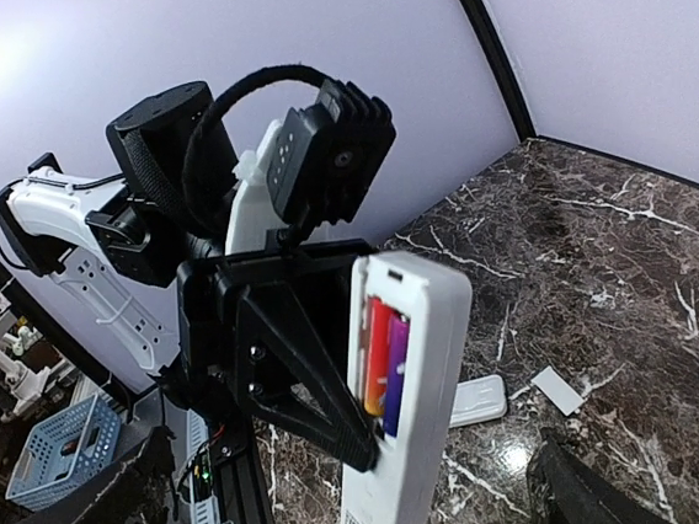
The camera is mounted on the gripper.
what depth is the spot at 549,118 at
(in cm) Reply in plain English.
Relative to the camera, the spot at 549,118 sits at a depth of 74 centimeters.
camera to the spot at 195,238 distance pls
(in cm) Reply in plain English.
From the lens, the spot at 195,238 is about 24 centimeters away.
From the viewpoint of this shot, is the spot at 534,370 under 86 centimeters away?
Yes
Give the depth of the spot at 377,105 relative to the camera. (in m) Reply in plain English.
The z-distance from the camera to the spot at 377,105 is 0.14 meters.
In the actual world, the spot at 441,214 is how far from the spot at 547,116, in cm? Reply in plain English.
The actual distance between the spot at 441,214 and the spot at 547,116 is close to 30 centimeters.
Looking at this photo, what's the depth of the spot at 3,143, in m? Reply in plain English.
In camera coordinates, the spot at 3,143 has a depth of 0.52 meters.
